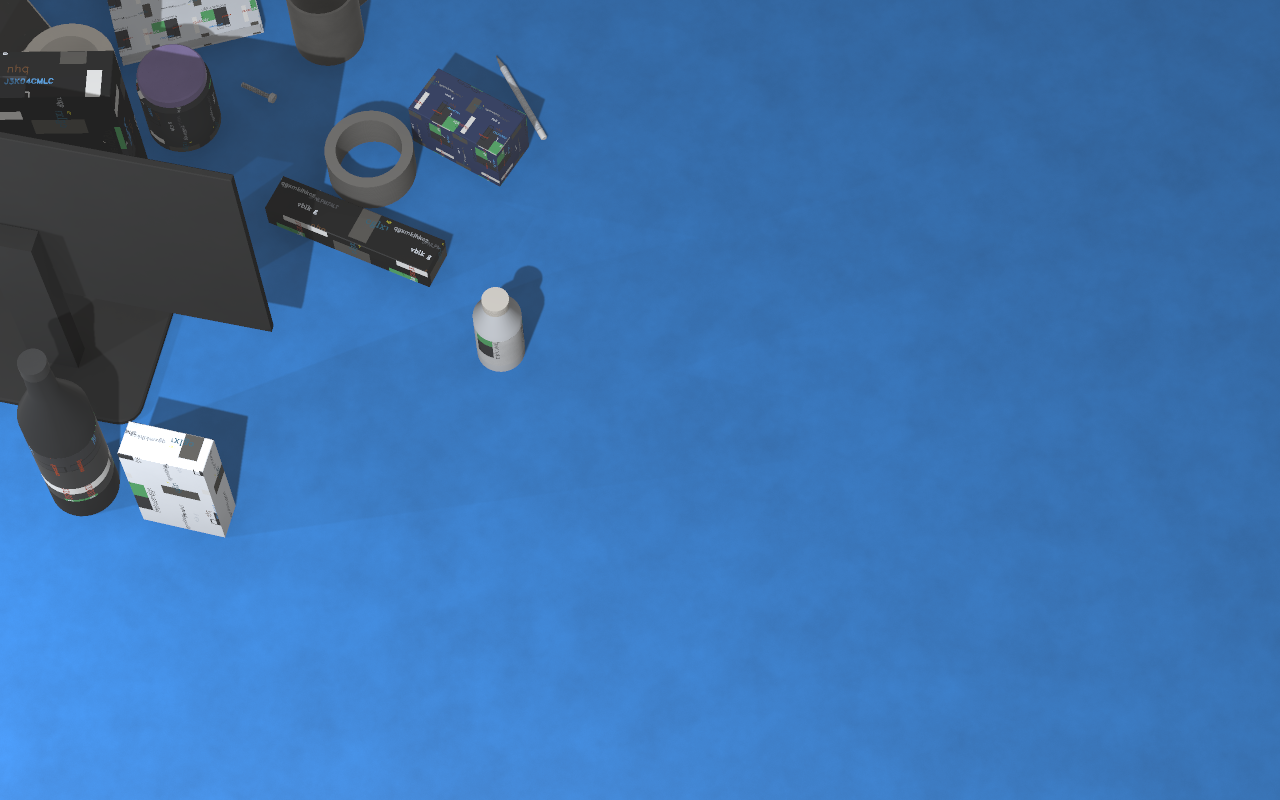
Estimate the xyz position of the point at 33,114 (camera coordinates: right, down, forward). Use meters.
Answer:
(-0.645, -0.303, 3.193)

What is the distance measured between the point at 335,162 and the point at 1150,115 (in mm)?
942

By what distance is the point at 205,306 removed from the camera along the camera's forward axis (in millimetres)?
3194

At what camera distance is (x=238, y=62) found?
3531mm

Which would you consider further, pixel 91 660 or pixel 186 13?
pixel 186 13

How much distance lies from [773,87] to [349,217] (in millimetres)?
521

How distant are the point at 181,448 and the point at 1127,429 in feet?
3.380

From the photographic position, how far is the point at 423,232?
11.111 ft

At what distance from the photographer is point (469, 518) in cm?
327.2

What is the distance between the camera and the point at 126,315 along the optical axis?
3.375m

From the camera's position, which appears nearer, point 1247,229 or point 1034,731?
point 1034,731

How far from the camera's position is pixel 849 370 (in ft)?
10.973

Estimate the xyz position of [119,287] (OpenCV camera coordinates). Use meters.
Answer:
(-0.554, -0.120, 3.198)

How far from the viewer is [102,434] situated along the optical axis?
320.6 cm

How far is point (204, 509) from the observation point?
3205 mm

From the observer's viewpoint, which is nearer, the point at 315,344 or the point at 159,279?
the point at 159,279

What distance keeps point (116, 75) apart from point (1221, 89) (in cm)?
127.0

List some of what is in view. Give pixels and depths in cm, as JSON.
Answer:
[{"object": "jar", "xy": [178, 98], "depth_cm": 338.1}, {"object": "bottle", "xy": [498, 330], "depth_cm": 326.8}]
